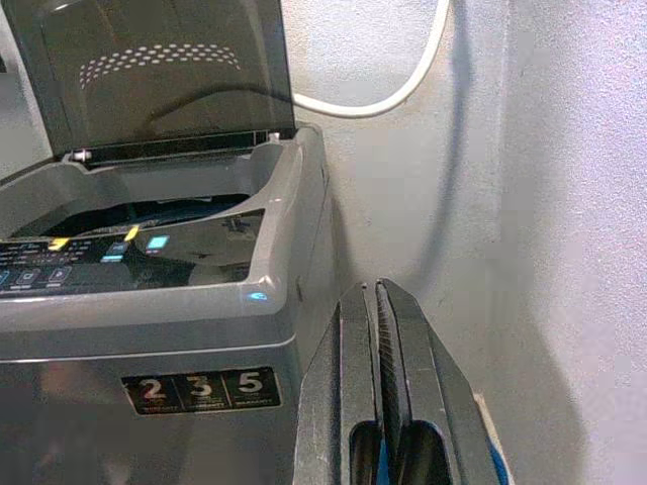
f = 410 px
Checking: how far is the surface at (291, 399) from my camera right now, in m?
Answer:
I'd say 0.357 m.
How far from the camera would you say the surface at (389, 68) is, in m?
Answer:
Its depth is about 0.739 m.
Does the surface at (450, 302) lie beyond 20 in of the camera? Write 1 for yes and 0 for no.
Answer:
1
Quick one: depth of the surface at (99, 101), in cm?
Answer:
Somewhere near 66.6 cm.
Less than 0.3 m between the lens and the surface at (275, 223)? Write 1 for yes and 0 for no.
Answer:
0
